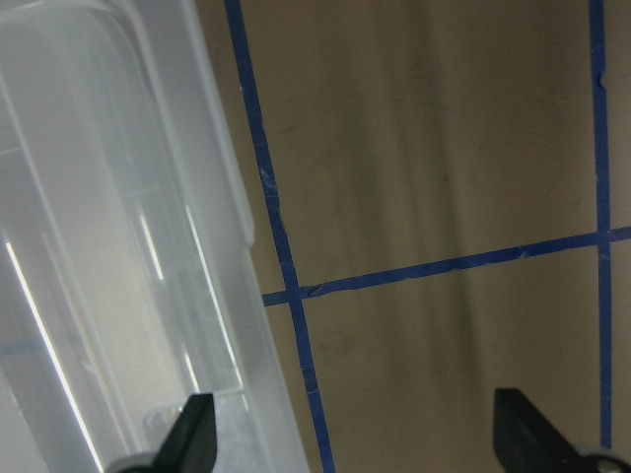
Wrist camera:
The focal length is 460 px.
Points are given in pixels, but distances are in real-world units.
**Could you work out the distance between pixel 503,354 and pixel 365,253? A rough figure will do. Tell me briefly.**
Pixel 503,354 and pixel 365,253 are 14 centimetres apart.

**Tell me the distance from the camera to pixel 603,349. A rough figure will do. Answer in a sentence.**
Seen from the camera, pixel 603,349 lies at a depth of 37 centimetres.

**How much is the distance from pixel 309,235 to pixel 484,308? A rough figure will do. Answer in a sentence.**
Pixel 484,308 lies at a distance from pixel 309,235 of about 15 centimetres.

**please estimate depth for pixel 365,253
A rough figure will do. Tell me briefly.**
The distance from the camera to pixel 365,253 is 34 centimetres.

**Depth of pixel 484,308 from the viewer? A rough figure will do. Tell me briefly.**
The scene depth at pixel 484,308 is 35 centimetres.

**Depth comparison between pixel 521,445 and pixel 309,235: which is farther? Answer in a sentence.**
Checking pixel 521,445 against pixel 309,235, the farther from the camera turns out to be pixel 309,235.

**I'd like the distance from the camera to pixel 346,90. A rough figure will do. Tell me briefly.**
From the lens, pixel 346,90 is about 31 centimetres away.

